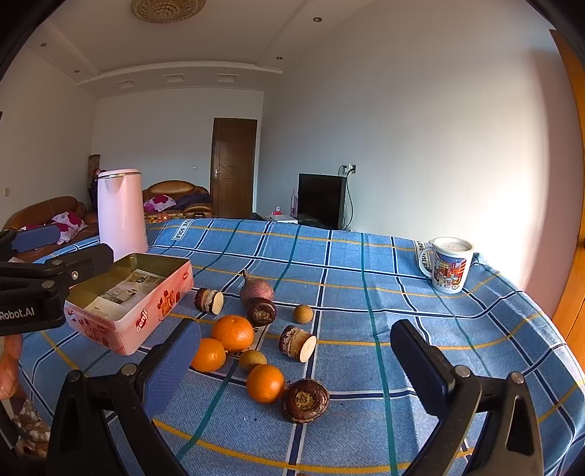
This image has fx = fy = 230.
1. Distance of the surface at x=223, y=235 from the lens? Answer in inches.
21.7 inches
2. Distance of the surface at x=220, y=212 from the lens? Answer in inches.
175.2 inches
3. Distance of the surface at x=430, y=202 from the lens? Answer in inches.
45.5 inches
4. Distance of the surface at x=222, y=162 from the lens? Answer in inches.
166.4 inches
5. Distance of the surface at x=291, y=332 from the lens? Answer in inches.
8.9 inches
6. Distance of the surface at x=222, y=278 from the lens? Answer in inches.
15.7 inches
